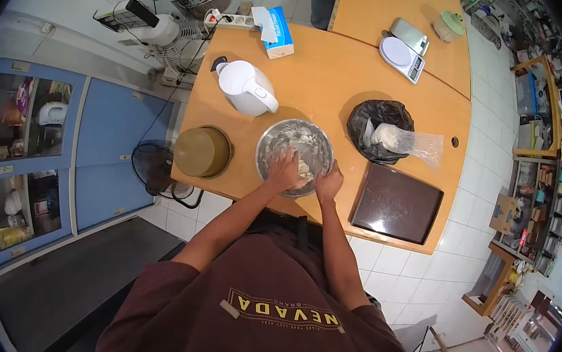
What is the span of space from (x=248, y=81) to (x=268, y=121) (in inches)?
9.80

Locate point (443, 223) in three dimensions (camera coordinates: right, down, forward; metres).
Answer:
(0.684, 0.196, 0.666)

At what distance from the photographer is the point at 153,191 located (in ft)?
3.994

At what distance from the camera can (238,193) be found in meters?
0.744

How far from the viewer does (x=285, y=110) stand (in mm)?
722

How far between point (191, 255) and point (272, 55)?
669 mm

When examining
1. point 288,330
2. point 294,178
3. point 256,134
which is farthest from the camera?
point 256,134

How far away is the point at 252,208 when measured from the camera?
1.561ft

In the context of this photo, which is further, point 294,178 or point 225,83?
point 294,178

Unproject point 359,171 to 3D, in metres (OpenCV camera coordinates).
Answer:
(0.280, -0.016, 0.710)

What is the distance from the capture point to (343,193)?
737 mm

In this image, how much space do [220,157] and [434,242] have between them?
3.111ft

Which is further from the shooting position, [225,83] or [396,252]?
[396,252]

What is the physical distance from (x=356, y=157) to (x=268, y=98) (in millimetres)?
372

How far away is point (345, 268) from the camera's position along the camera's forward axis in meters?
0.420

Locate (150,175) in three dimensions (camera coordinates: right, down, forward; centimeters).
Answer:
(-86.0, -0.9, 118.7)

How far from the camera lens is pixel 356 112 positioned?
638 millimetres

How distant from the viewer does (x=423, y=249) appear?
27.71 inches

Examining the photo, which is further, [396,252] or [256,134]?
[396,252]

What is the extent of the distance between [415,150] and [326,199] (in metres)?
0.318

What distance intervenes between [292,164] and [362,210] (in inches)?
12.71

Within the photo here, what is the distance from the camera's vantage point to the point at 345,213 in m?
0.736

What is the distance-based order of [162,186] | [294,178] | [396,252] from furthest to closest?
1. [396,252]
2. [162,186]
3. [294,178]
